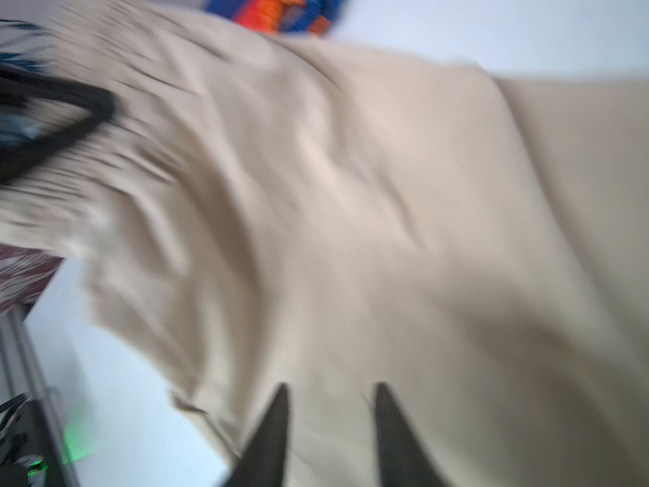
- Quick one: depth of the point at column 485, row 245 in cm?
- 16.7 centimeters
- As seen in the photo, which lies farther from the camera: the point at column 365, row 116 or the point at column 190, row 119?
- The point at column 365, row 116
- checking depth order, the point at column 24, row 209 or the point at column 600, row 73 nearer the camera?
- The point at column 24, row 209
